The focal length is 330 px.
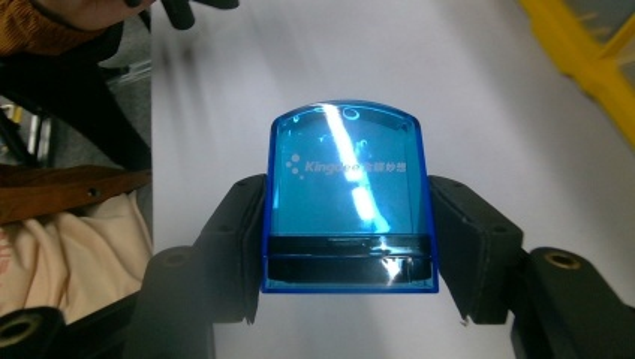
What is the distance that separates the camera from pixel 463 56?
0.927 feet

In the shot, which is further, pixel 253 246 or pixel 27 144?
pixel 27 144

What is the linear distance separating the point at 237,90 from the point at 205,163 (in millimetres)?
79

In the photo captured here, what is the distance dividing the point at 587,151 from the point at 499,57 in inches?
4.04

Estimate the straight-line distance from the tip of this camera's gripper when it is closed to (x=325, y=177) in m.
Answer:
0.03

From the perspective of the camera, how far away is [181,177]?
0.927 ft

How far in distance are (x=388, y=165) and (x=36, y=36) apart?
330 millimetres

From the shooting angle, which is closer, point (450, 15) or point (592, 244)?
point (592, 244)

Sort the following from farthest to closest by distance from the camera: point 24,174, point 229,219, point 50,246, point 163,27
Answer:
point 24,174, point 163,27, point 50,246, point 229,219

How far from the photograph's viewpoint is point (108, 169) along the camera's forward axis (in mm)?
510

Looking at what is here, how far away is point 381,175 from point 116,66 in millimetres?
1627

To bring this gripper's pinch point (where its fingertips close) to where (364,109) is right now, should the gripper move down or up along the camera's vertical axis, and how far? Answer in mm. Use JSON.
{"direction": "up", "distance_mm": 26}

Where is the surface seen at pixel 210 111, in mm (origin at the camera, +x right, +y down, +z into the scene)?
(-100, -64, 306)

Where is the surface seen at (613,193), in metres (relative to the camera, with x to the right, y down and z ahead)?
(0.200, 0.010, 0.218)

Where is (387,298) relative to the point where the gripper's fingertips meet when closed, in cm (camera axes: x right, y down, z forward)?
(3.8, 7.3, 10.5)

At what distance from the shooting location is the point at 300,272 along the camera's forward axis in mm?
78

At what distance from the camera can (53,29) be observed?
0.27 meters

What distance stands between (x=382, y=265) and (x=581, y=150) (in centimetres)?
23.8

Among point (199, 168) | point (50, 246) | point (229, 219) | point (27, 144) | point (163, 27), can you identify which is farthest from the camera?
point (27, 144)

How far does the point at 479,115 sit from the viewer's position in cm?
25.8

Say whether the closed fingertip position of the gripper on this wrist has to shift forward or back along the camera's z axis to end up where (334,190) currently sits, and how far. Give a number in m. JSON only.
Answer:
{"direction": "back", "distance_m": 0.030}

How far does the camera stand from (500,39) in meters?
0.28

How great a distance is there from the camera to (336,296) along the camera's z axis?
0.734 feet

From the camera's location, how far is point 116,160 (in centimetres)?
50.1

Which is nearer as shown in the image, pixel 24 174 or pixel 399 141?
pixel 399 141

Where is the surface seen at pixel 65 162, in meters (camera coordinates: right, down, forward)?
(-0.909, -0.061, 1.166)

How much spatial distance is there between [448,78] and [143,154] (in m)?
0.45
